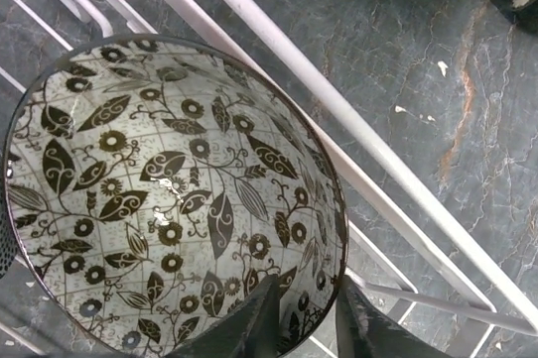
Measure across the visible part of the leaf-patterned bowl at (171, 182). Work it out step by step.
True span ≈ 11.2 cm
Opposite edges: (7, 205), (340, 187)
Span in the image = √((340 − 7)² + (205 − 187)²) = 333 px
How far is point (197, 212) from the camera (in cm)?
16.6
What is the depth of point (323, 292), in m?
0.133
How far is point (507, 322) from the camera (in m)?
0.138
